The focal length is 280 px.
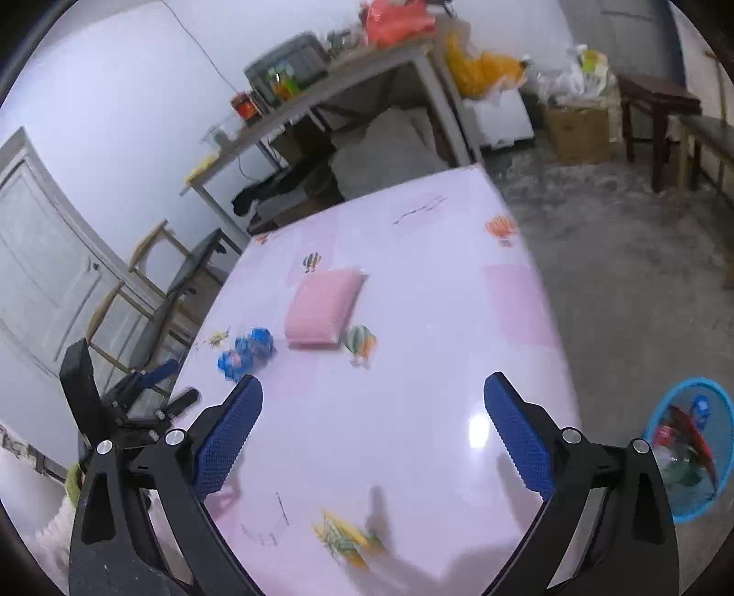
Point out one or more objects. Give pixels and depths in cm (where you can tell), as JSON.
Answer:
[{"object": "cardboard box", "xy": [578, 129], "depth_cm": 81.9}, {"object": "blue mesh basket", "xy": [696, 495]}, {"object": "wrapper", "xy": [248, 351], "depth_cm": 36.3}]

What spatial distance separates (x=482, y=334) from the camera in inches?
9.70

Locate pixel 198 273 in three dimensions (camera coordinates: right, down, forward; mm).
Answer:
(-877, -142, 1223)

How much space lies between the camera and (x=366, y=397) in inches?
10.43

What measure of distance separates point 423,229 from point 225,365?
34.0 centimetres

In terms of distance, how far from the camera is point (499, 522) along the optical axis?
14.0 cm

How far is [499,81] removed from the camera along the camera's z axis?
105.3 cm

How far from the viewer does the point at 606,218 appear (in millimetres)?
742

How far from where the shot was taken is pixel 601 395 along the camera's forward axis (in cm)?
48.7

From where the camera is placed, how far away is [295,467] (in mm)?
247

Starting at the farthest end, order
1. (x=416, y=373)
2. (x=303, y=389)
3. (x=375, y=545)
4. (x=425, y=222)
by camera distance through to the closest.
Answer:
(x=425, y=222)
(x=303, y=389)
(x=416, y=373)
(x=375, y=545)

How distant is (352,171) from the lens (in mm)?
1216

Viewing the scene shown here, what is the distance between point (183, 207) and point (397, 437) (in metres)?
1.917

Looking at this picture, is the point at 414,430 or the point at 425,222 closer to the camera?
the point at 414,430

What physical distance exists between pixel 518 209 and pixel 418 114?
0.663m

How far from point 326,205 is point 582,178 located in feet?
3.881

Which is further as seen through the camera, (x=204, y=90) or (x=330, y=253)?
(x=204, y=90)

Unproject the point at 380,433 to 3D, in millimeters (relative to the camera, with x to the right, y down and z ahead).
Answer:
(7, 116, 233)
